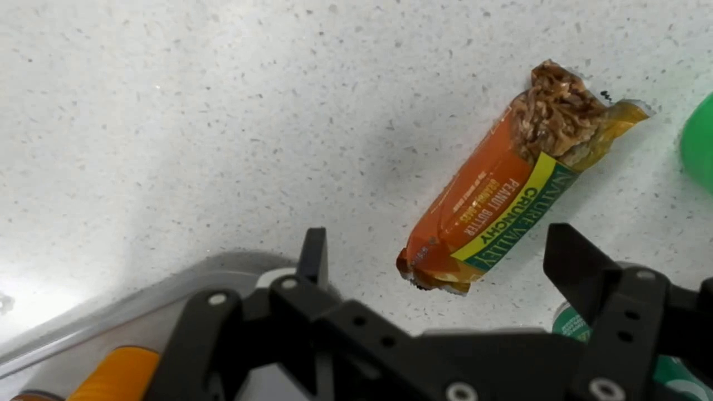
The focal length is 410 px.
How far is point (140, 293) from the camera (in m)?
0.27
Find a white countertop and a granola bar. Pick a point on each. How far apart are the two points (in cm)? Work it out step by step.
White countertop: at (166, 139), depth: about 20.9 cm
Granola bar: at (490, 195), depth: about 18.0 cm
Difference in the image plane: about 16.0 cm
Depth difference = 20.9 - 18.0 = 2.9 cm
Distance = sqrt(difference in the image plane^2 + depth difference^2) = sqrt(16.0^2 + 2.9^2) = 16.3 cm
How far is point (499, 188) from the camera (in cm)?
17.8
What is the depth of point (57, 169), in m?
0.22
